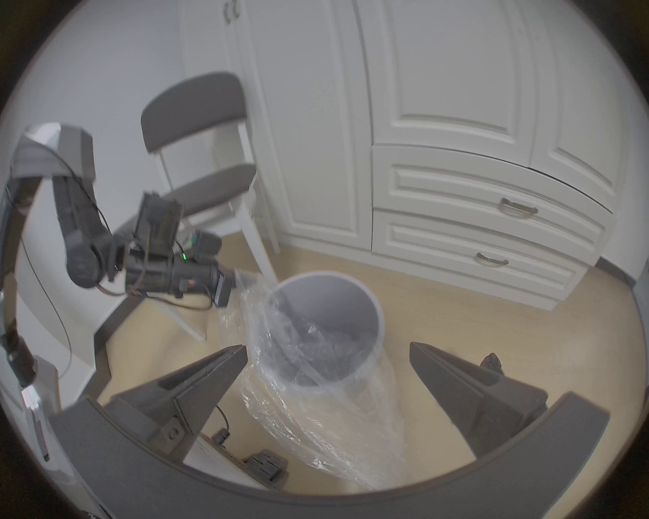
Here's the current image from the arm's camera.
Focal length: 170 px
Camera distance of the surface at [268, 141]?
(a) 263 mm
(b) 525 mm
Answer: b
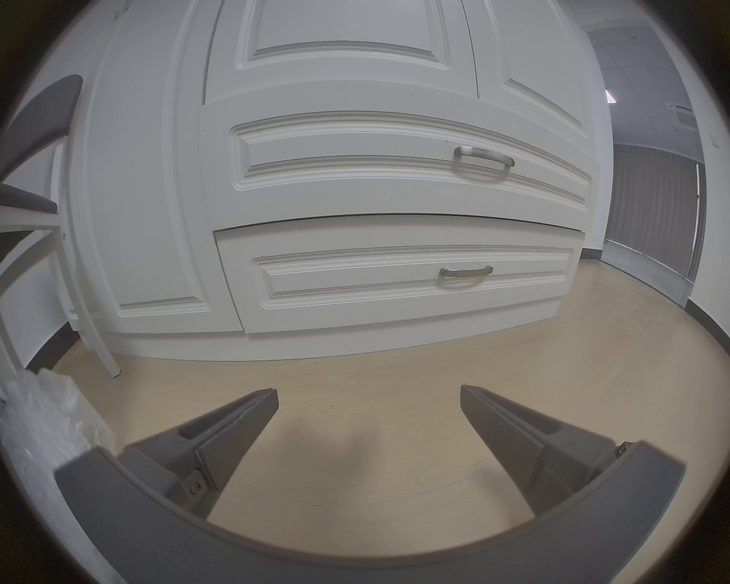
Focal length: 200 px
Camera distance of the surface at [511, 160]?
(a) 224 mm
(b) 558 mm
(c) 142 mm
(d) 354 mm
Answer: a
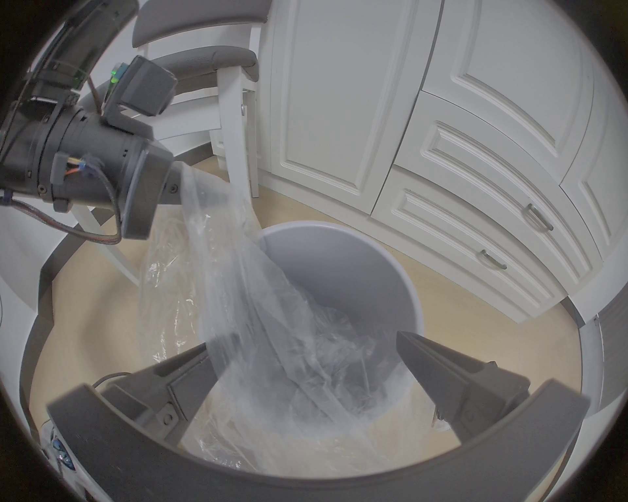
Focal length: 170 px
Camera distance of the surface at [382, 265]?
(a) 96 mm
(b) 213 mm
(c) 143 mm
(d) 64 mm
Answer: b
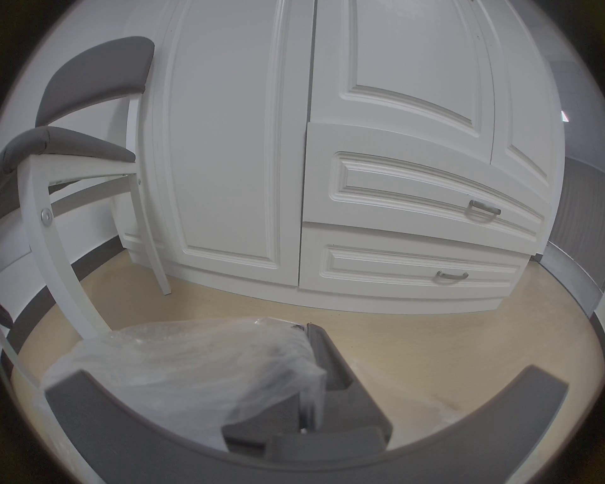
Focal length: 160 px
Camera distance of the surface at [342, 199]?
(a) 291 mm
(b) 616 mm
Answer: a
